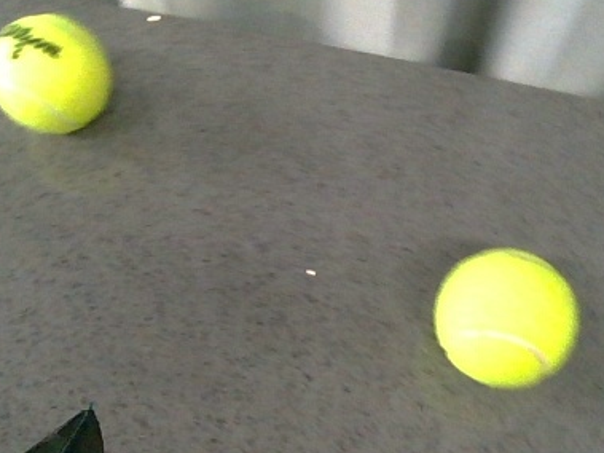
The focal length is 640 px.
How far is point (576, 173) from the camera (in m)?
0.407
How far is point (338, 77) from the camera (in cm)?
44.4
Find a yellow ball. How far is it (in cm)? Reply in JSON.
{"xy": [48, 70], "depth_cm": 36.0}
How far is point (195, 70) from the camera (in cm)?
44.3
